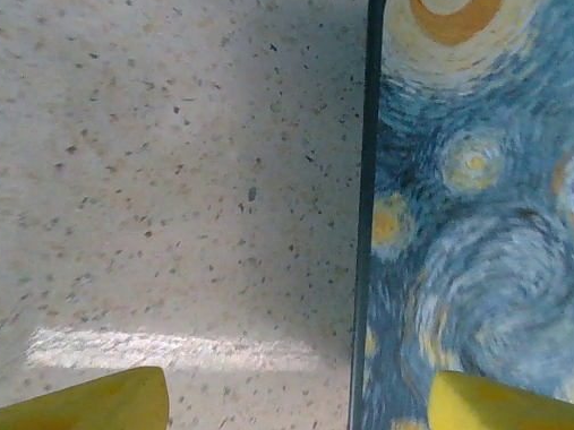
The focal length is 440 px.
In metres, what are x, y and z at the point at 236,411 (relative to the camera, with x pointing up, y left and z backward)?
(-0.090, 0.023, -0.197)

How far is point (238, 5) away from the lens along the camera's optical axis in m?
0.151

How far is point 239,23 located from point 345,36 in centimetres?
4.1

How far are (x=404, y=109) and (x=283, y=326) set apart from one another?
11.2cm

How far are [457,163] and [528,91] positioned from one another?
25mm

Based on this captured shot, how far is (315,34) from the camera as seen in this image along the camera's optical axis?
0.163m

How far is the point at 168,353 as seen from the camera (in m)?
0.177

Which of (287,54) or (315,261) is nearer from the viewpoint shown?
(287,54)

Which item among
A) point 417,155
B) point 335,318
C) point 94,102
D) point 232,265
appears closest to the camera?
point 417,155

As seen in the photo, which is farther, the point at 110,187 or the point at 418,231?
the point at 110,187

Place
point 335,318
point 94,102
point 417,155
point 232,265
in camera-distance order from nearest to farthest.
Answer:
point 417,155
point 94,102
point 232,265
point 335,318

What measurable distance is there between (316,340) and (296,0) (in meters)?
0.141

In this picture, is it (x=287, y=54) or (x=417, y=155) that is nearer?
(x=417, y=155)

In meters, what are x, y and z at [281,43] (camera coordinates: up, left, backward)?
(0.061, 0.002, -0.160)

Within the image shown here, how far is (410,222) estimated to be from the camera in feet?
0.400

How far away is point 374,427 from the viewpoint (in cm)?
12.9

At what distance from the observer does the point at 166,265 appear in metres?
0.167

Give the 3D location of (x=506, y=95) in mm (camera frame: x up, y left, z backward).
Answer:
(31, -57, -115)

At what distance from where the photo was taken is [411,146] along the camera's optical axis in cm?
12.1

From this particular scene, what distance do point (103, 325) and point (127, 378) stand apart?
92 mm

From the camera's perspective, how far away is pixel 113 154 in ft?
0.493

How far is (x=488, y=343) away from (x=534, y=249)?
0.029 metres

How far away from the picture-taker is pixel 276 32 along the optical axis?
6.22 inches
